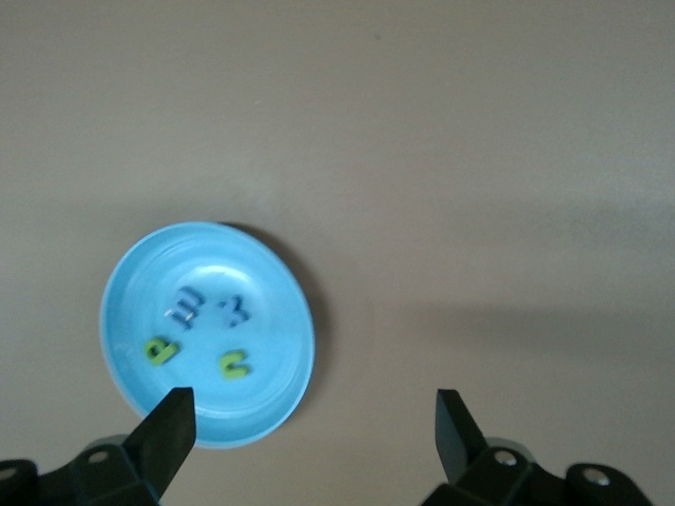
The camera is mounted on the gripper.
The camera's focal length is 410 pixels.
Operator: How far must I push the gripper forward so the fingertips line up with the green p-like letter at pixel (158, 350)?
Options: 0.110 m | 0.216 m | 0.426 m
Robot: 0.216 m
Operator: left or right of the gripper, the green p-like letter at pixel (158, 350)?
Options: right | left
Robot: left
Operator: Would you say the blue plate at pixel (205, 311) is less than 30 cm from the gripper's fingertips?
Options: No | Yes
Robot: Yes
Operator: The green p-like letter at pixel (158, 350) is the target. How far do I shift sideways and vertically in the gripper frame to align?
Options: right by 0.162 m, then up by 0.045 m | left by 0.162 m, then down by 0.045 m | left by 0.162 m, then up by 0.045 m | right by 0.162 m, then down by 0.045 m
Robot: left by 0.162 m, then down by 0.045 m
